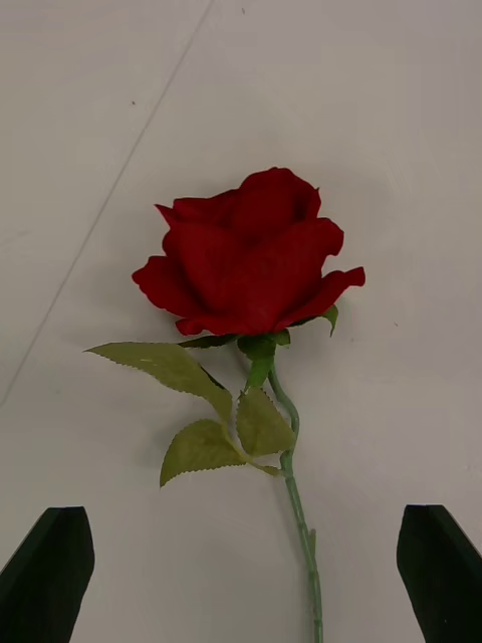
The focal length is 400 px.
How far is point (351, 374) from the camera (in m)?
0.211
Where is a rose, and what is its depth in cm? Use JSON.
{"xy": [265, 253], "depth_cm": 13.7}
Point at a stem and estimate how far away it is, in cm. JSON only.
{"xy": [306, 539], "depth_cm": 22.4}
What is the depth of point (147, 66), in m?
0.185
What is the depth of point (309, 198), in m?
0.148
